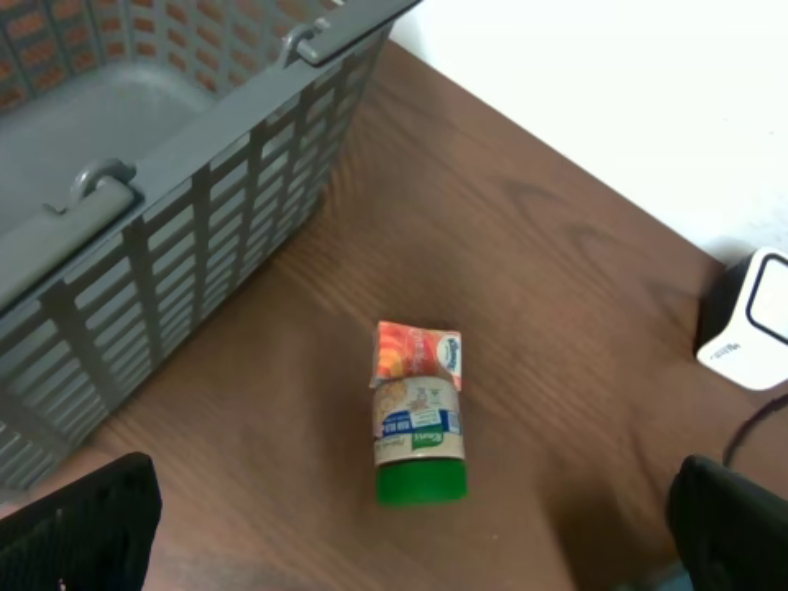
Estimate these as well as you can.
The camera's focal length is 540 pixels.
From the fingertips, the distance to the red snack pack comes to 344 millimeters.
